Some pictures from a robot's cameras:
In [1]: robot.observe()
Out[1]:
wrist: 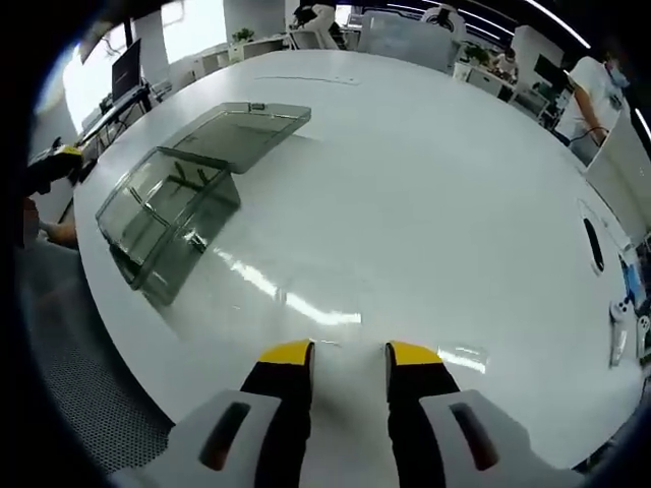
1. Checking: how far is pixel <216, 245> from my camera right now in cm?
About 15.7 centimeters.
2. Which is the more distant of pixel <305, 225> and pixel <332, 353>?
Pixel <305, 225>.
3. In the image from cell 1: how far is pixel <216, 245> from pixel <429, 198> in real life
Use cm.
About 19.8 centimeters.
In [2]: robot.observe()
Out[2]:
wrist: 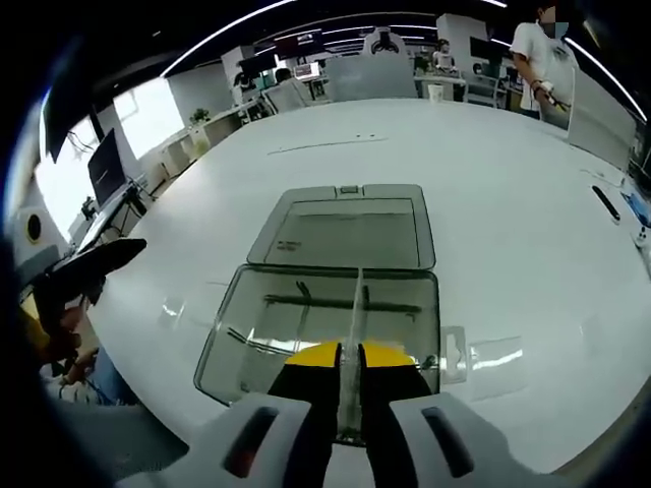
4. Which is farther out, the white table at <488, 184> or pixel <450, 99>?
Pixel <450, 99>.
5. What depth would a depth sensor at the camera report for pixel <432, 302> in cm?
About 13.5 centimeters.
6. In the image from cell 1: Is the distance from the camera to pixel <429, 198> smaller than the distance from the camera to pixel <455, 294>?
No.
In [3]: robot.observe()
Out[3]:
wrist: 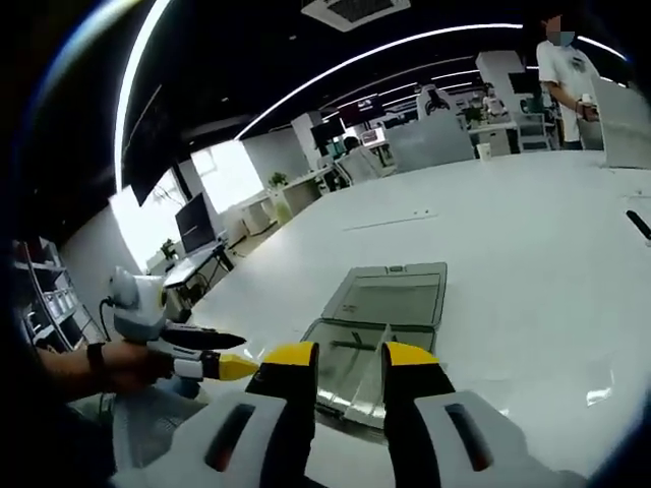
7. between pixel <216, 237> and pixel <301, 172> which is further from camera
Pixel <301, 172>.
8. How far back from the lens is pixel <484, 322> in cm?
About 21.7 centimeters.
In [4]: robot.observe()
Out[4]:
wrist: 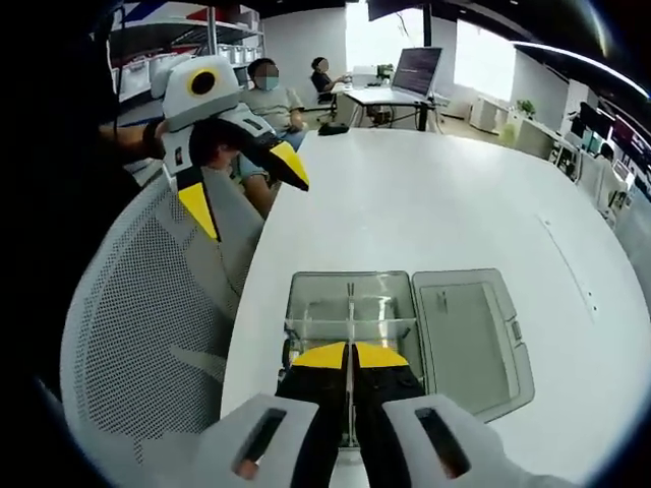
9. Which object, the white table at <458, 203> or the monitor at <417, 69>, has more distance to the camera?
The monitor.
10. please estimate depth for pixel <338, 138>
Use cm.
About 61.1 centimeters.
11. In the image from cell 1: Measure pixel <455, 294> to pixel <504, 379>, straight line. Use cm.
About 8.7 centimeters.
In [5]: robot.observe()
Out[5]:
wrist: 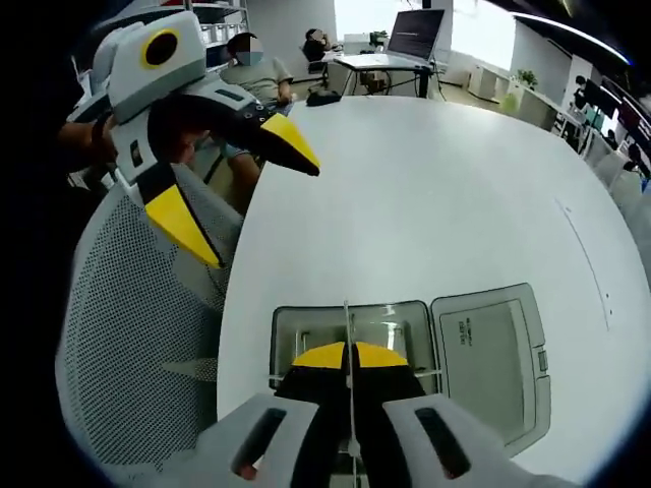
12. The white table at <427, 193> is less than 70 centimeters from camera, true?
Yes.
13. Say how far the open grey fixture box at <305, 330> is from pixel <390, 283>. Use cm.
About 9.6 centimeters.
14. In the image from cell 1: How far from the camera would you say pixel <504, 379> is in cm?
About 10.8 centimeters.
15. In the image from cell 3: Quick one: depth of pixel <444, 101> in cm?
About 182.2 centimeters.
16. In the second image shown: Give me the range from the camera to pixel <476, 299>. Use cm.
About 16.7 centimeters.
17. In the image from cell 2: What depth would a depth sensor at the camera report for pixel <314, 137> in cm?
About 51.5 centimeters.
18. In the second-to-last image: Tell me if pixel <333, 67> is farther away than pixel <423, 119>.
Yes.
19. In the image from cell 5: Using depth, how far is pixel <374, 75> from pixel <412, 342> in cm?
About 338.6 centimeters.
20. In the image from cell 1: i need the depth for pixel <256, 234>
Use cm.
About 16.4 centimeters.
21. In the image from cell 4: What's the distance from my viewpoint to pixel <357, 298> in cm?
About 24.2 centimeters.
